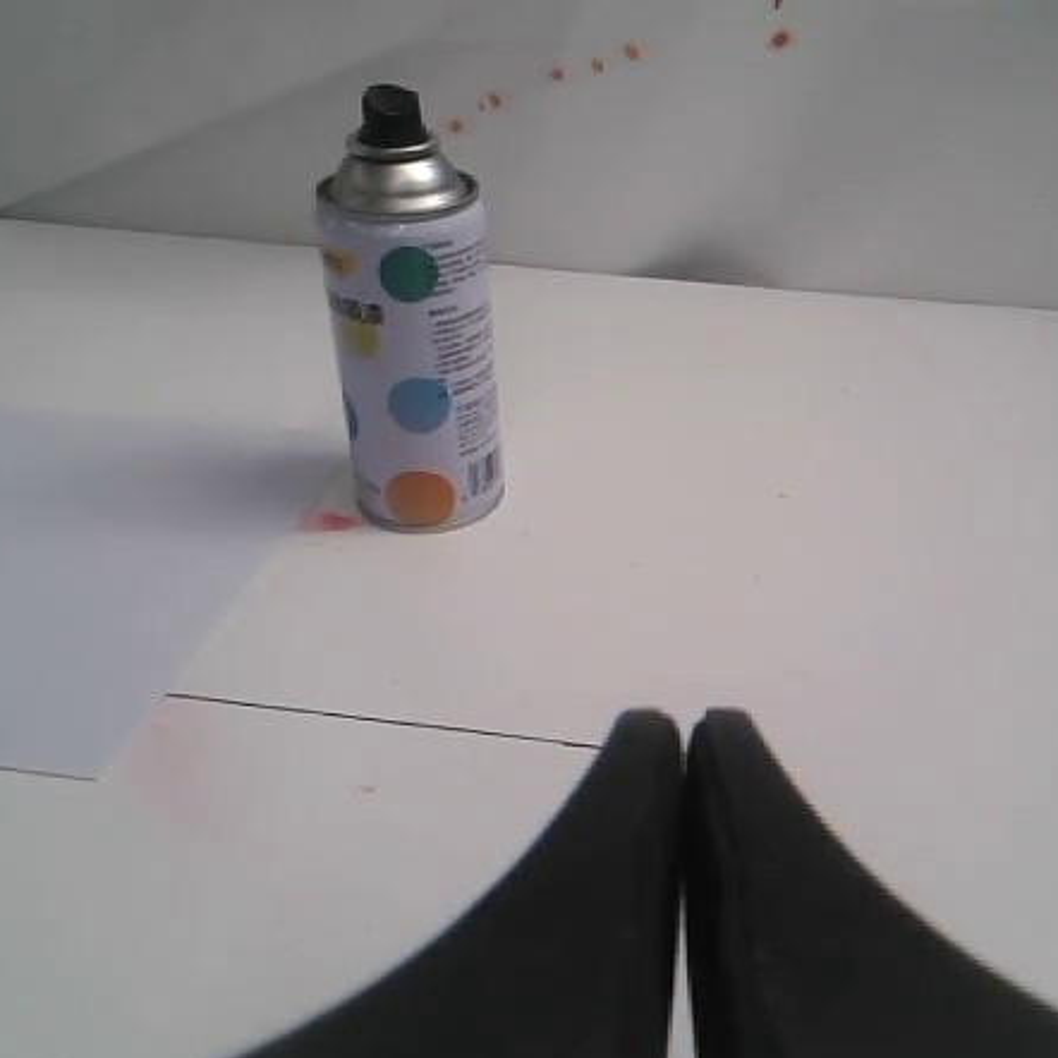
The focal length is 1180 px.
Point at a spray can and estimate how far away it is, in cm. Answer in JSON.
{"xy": [408, 362], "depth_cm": 44.1}
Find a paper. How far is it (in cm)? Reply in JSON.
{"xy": [49, 578], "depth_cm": 45.1}
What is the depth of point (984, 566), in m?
0.475
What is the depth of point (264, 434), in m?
0.547
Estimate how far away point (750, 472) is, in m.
0.531
